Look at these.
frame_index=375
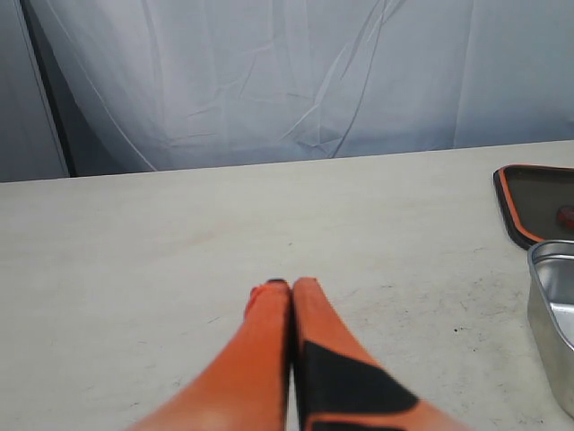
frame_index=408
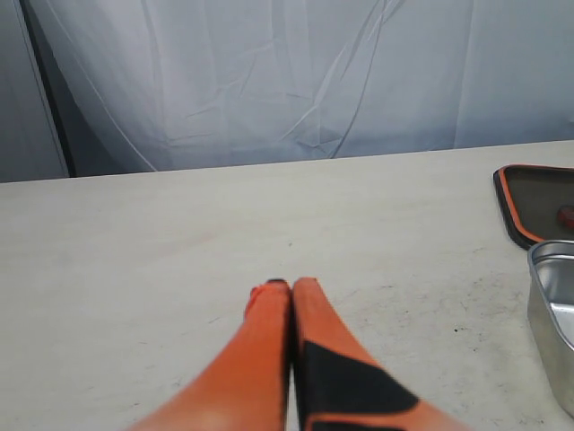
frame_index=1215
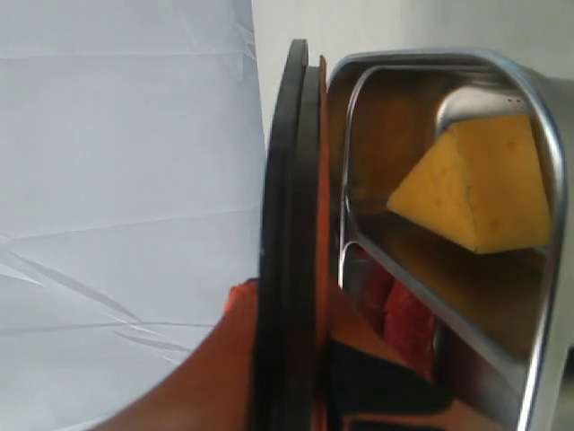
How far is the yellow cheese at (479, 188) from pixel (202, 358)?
12.4 centimeters
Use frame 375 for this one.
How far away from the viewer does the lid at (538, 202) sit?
55.0 centimeters
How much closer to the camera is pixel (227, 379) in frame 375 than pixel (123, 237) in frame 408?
44.6 centimeters
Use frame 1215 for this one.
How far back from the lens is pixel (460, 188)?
16.6 centimeters
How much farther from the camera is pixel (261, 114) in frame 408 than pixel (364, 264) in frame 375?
26.4 centimeters
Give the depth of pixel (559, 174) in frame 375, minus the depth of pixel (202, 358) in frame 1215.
53.1 centimeters
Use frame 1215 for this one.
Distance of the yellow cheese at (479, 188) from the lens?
16.2 centimeters
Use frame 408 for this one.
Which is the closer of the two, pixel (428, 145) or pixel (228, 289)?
Pixel (228, 289)
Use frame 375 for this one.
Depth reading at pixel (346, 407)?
6.3 centimeters
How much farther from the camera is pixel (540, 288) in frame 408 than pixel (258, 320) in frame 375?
24.0 centimeters
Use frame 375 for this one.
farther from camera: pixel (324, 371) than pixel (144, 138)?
No
